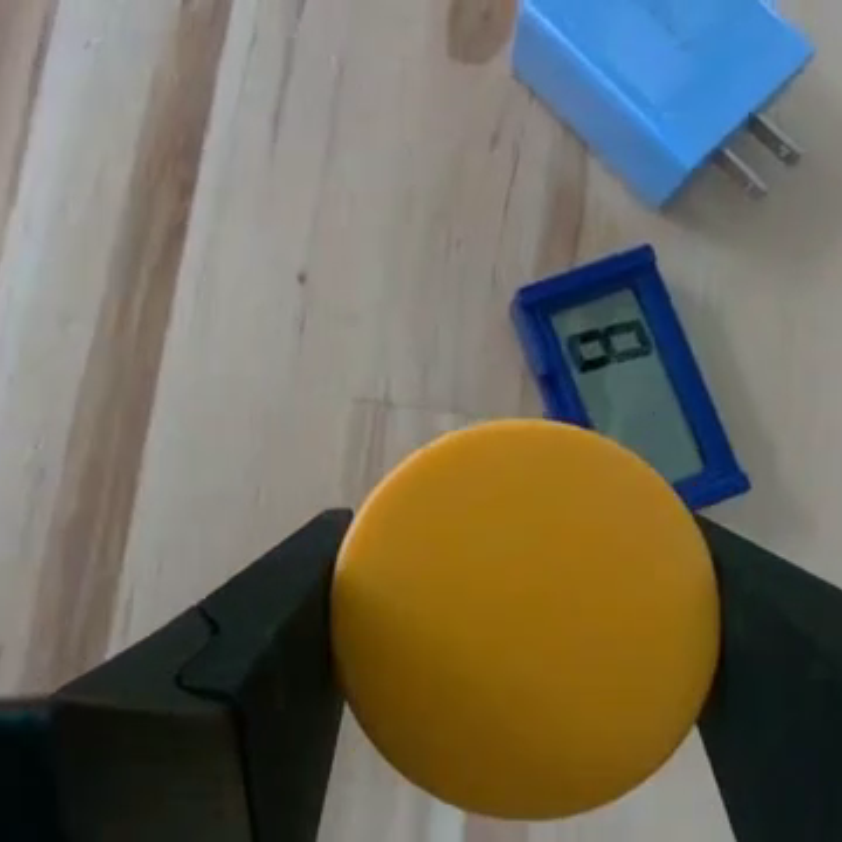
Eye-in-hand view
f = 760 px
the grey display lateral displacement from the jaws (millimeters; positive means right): 36
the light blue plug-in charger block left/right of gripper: right
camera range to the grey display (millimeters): 178
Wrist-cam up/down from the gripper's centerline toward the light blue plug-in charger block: up
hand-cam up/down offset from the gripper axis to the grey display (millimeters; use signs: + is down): -7
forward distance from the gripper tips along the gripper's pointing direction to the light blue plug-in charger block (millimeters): 92
